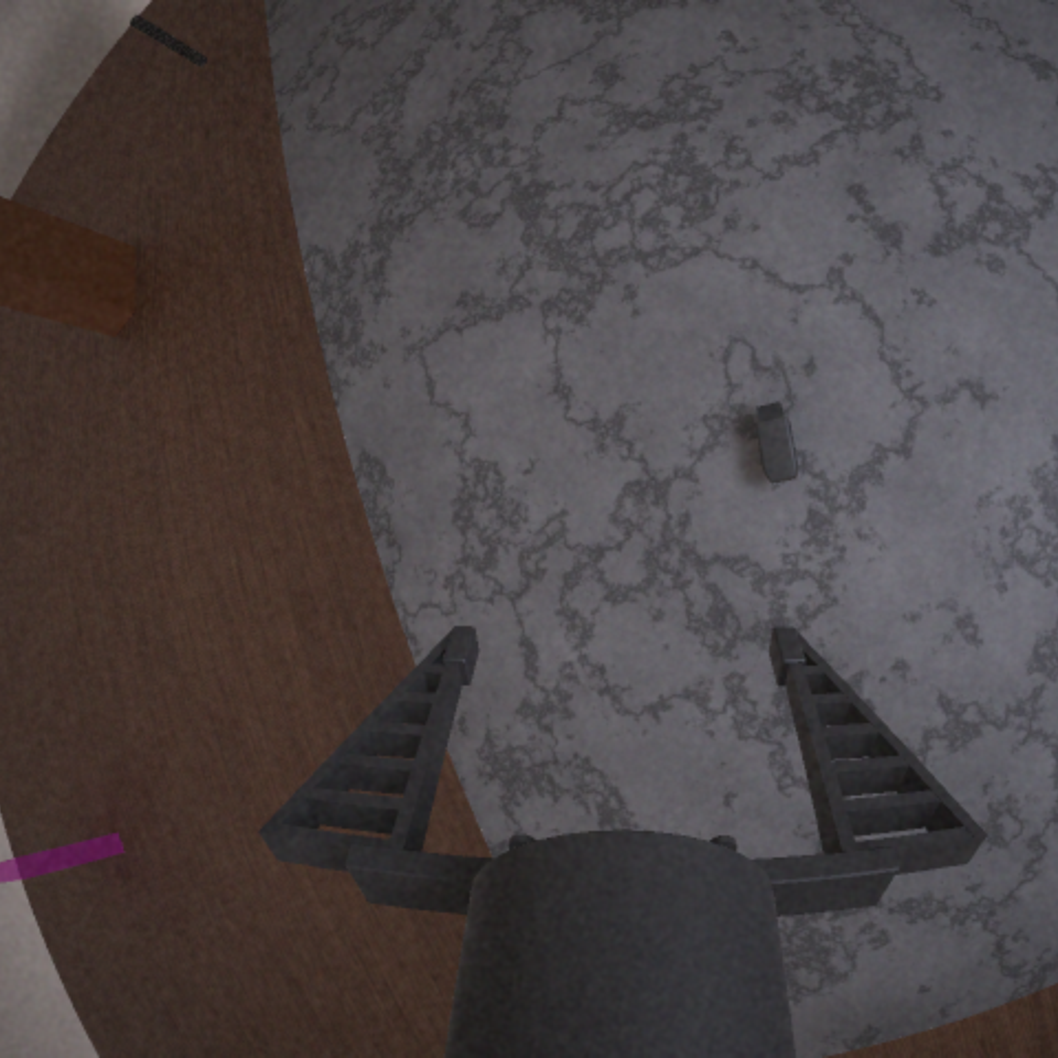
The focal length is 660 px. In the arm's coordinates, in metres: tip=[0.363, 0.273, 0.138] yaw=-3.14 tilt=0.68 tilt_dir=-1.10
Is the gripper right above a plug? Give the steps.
Plug: at (776, 444)
Spot straight below the gripper: (747, 602)
Offset right in the picture ~ 0.020 m
Offset up in the picture ~ 0.091 m
Picture right, in the arm's axes = (cos(yaw), sin(yaw)) = (cos(-3.14), sin(-3.14)) = (-1.000, -0.002)
Picture up, in the arm's axes = (-sin(yaw), cos(yaw)) = (0.002, -1.000)
Move = offset right * picture right + offset up * picture up = 0.020 * (-1.000, -0.002) + 0.091 * (0.002, -1.000) = (-0.020, -0.091) m
Goal = tip + move = (0.363, 0.273) + (-0.020, -0.091) = (0.343, 0.182) m
Length of the move = sqrt((-0.020)**2 + (-0.091)**2) = 0.093 m
Lined up (within 0.02 m)? 0.093 >= 0.02, so no
